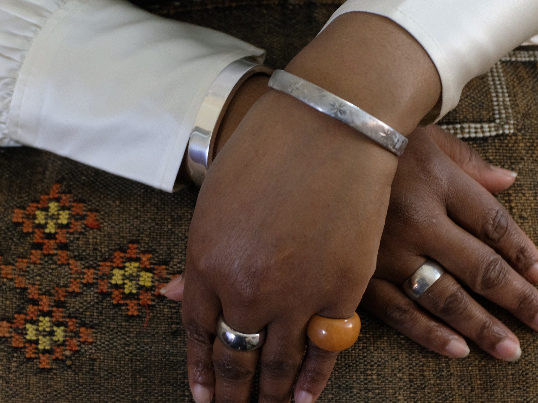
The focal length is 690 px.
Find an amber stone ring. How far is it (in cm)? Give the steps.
Location: (334, 332)
Endpoints: (307, 333), (360, 329)
Size in the image = sqrt((360 - 307)**2 + (333 - 329)**2) = 53 px
Real size ~ 2.3 cm
Distance from the camera = focal length * real size / size in the image = 690 * 2.3 / 53 = 29.9 cm
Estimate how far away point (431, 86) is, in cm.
29.6
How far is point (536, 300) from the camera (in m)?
0.365
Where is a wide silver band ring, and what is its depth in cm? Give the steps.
Location: (238, 337)
Endpoints: (216, 330), (262, 345)
Size in the image = sqrt((262 - 216)**2 + (345 - 330)**2) = 48 px
Real size ~ 2.2 cm
Distance from the camera = focal length * real size / size in the image = 690 * 2.2 / 48 = 31.6 cm
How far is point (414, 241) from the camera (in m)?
0.351
